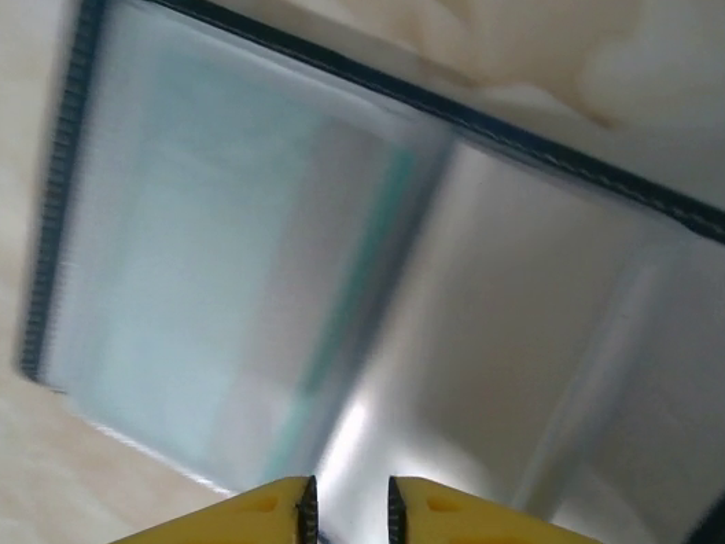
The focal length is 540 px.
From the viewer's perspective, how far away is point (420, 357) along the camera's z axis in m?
0.118

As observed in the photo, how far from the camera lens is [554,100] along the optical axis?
0.333 ft

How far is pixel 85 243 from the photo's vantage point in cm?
13.2

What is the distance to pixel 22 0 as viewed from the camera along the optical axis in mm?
121

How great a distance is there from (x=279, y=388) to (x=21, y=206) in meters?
0.080

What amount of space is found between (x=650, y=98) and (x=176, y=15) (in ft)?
0.309

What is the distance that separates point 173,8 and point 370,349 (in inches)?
3.21

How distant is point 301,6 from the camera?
0.108 metres

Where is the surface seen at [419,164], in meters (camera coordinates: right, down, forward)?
(0.011, -0.020, 0.104)

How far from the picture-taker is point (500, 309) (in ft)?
0.368

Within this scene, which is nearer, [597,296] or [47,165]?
[597,296]

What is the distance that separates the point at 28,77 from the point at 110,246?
0.043 meters

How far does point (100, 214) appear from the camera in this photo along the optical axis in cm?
13.0

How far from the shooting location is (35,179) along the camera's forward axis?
131 mm

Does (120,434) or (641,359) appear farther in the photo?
(120,434)

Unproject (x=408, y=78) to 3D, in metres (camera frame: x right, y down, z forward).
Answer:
(0.009, -0.037, 0.107)

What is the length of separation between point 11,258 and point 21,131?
3.3 cm

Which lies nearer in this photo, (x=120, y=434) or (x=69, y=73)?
(x=69, y=73)

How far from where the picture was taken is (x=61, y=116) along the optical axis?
12.6cm

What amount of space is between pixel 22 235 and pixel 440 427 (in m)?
0.115

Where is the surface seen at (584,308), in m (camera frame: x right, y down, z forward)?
(0.044, 0.007, 0.109)
